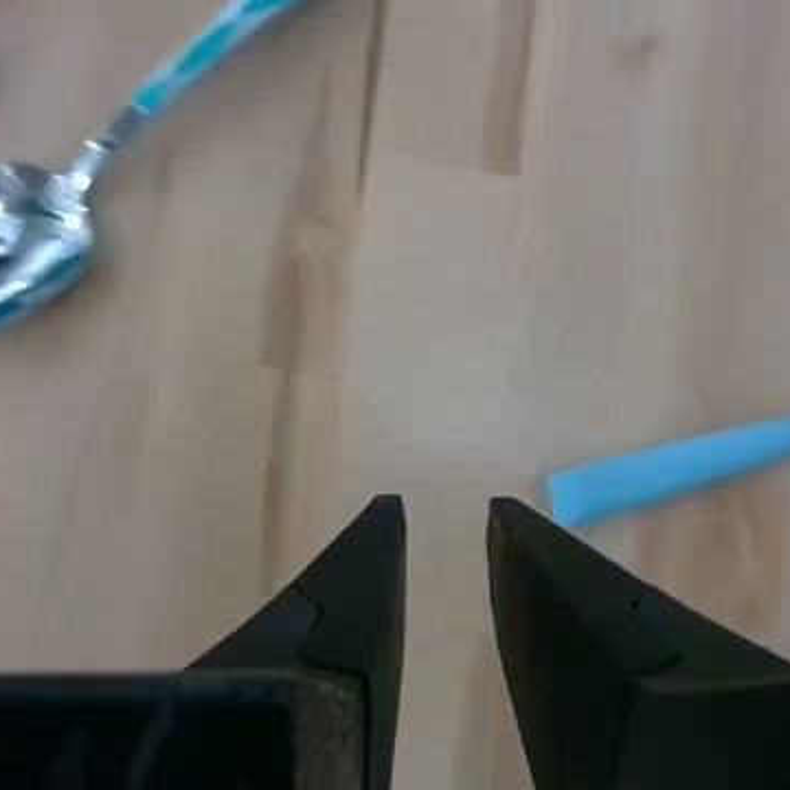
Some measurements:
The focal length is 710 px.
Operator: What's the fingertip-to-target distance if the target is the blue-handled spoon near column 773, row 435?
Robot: About 0.13 m straight-line.
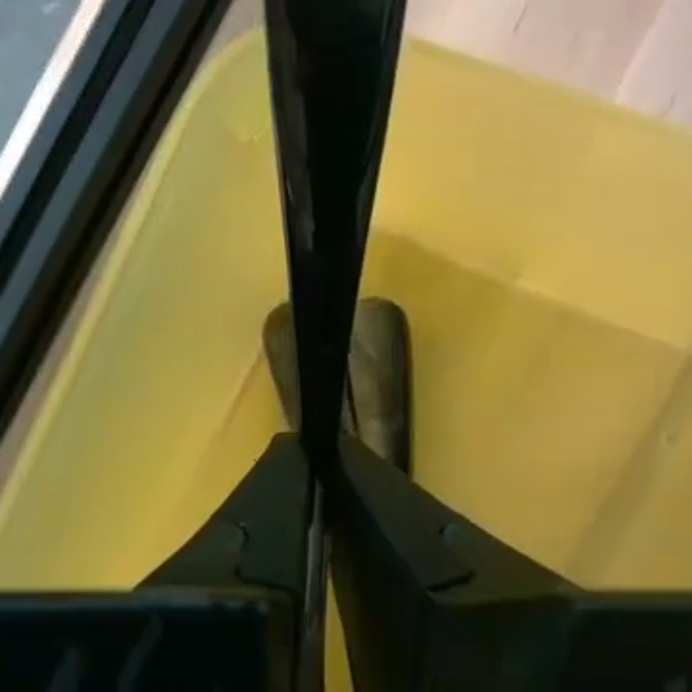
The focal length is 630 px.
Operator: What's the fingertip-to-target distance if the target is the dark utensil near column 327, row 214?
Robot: About 0.05 m straight-line.
